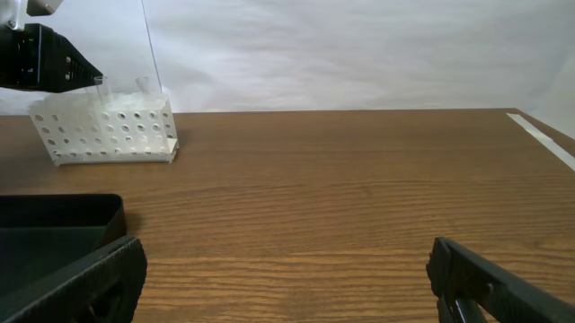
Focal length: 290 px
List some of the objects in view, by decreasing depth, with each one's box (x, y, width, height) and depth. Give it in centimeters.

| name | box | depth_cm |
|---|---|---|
| clear test tube | [136, 76, 15, 18] | 57.7 |
| white test tube rack | [30, 86, 148, 80] | 41.8 |

